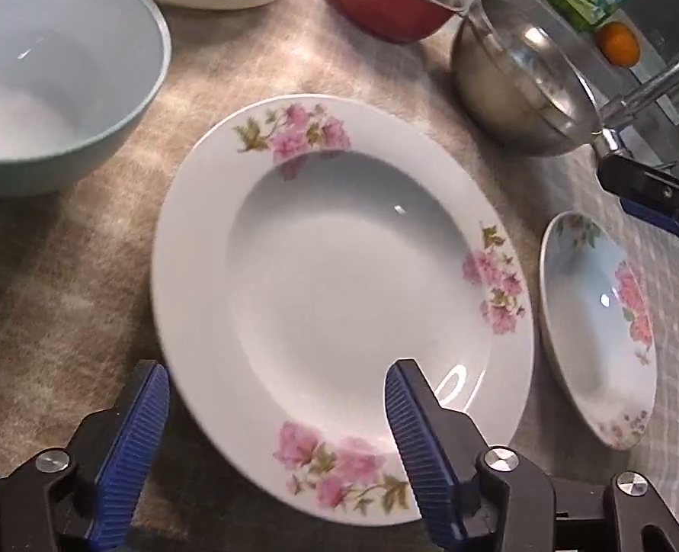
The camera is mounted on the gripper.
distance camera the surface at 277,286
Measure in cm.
20.0 cm

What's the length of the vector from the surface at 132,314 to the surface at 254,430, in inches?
2.6 in

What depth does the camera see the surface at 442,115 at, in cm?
32.8 cm

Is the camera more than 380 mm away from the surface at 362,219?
No

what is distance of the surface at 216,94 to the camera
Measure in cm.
22.9 cm

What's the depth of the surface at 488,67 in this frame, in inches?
11.5 in

